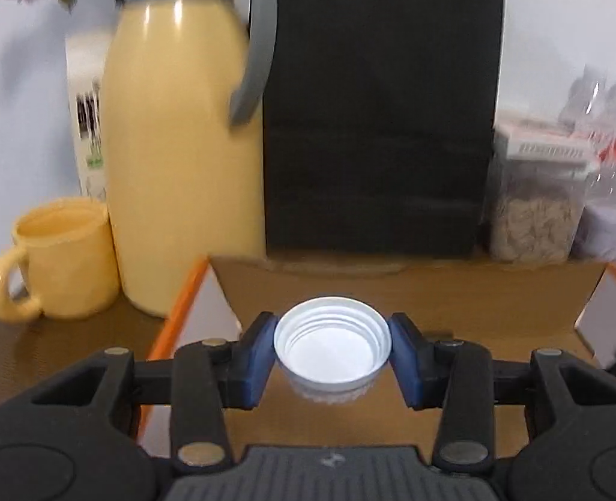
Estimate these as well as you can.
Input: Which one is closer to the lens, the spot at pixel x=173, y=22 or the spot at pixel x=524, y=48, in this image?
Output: Pretty sure it's the spot at pixel x=173, y=22.
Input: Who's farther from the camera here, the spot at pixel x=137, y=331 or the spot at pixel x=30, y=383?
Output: Probably the spot at pixel x=137, y=331.
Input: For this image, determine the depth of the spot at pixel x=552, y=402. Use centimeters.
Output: It's about 7.4 centimetres away.
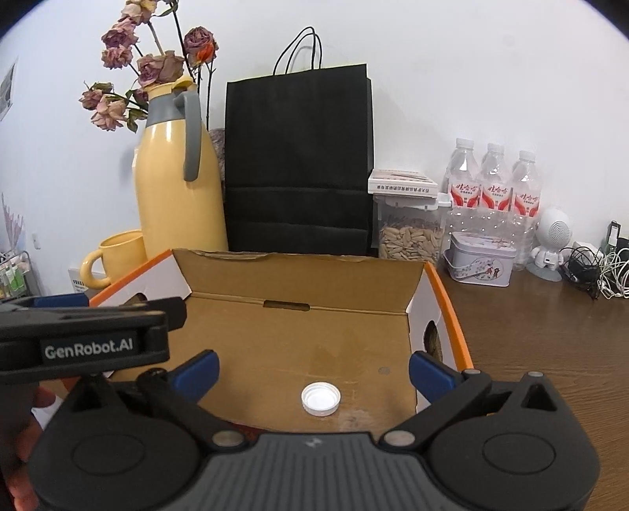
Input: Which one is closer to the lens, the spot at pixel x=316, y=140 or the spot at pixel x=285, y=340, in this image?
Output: Pretty sure it's the spot at pixel x=285, y=340.
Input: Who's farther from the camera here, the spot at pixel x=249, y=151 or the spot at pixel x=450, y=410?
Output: Probably the spot at pixel x=249, y=151.
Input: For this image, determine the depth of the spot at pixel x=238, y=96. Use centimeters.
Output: It's about 42.1 centimetres away.
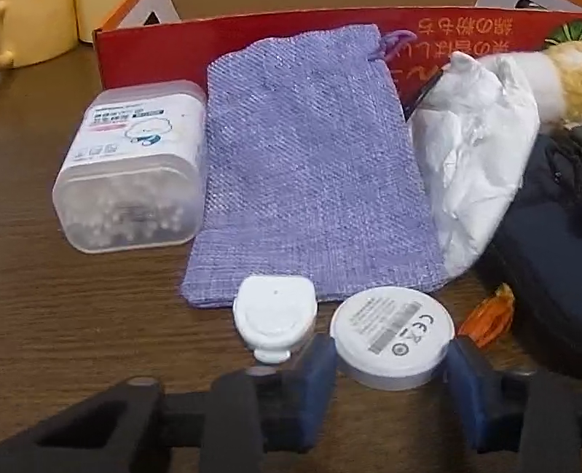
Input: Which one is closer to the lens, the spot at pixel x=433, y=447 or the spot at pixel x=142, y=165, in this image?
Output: Pretty sure it's the spot at pixel x=433, y=447.
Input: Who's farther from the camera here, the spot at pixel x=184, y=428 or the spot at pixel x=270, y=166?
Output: Probably the spot at pixel x=270, y=166.
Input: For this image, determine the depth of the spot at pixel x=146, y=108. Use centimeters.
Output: It's about 24.8 centimetres away.
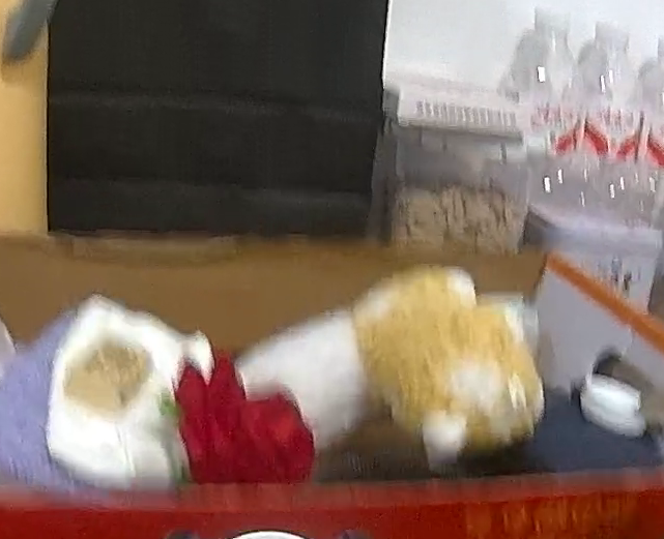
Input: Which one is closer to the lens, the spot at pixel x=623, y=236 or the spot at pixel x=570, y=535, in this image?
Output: Pretty sure it's the spot at pixel x=570, y=535.
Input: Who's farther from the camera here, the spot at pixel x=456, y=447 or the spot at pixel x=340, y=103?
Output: Probably the spot at pixel x=340, y=103.
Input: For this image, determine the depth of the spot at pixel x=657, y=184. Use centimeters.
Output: It's about 66.7 centimetres away.
